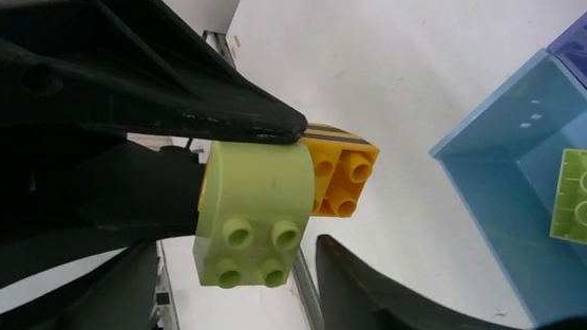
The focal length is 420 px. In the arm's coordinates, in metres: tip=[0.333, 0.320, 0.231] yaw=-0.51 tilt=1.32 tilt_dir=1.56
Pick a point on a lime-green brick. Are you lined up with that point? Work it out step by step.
Lime-green brick: pixel (257, 198)
Spot straight below the gripper: (236, 244)
Gap right in the image ≈ 0.025 m
Gap up in the image ≈ 0.013 m
Image right, in the arm's axes = (cos(yaw), sin(yaw)) = (cos(-0.51), sin(-0.51)) = (0.873, -0.488)
Image up, in the arm's axes = (-sin(yaw), cos(yaw)) = (0.488, 0.873)
Move = gap right × image right + gap up × image up = 0.025 × (0.873, -0.488) + 0.013 × (0.488, 0.873) = (0.028, -0.001) m
Goal = tip + move = (0.333, 0.320) + (0.028, -0.001) = (0.361, 0.319) m
Length of the move = √(0.028² + (-0.001)²) = 0.028 m
Lined up (within 0.02 m)? 0.028 ≥ 0.02, so no
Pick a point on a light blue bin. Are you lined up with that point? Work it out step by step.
Light blue bin: pixel (500, 158)
Spot straight below the gripper: (236, 244)
Gap right in the image ≈ -0.010 m, after correcting for the viewing angle (in raw pixels, the point is right of the landing spot)
Gap up in the image ≈ 0.051 m
Image right, in the arm's axes = (cos(yaw), sin(yaw)) = (cos(-0.51), sin(-0.51)) = (0.873, -0.488)
Image up, in the arm's axes = (-sin(yaw), cos(yaw)) = (0.488, 0.873)
Move = gap right × image right + gap up × image up = -0.010 × (0.873, -0.488) + 0.051 × (0.488, 0.873) = (0.016, 0.049) m
Goal = tip + move = (0.333, 0.320) + (0.016, 0.049) = (0.349, 0.369) m
Length of the move = √(0.016² + 0.049²) = 0.052 m
Lined up (within 0.02 m)? 0.052 ≥ 0.02, so no
